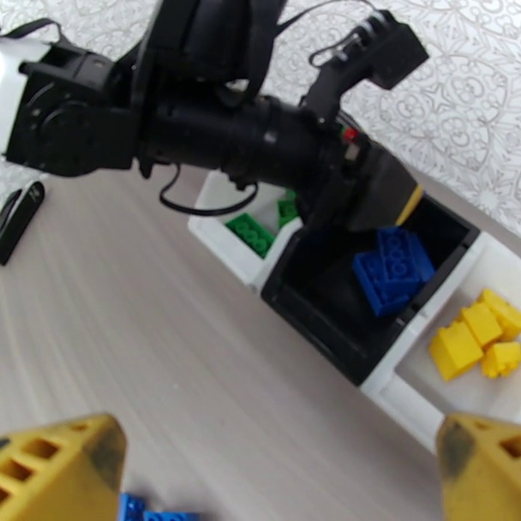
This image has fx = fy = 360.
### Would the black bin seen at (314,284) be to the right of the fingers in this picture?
Yes.

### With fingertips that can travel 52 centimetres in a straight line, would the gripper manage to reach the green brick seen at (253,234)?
Yes.

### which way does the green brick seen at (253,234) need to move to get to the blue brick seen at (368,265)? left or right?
Right.

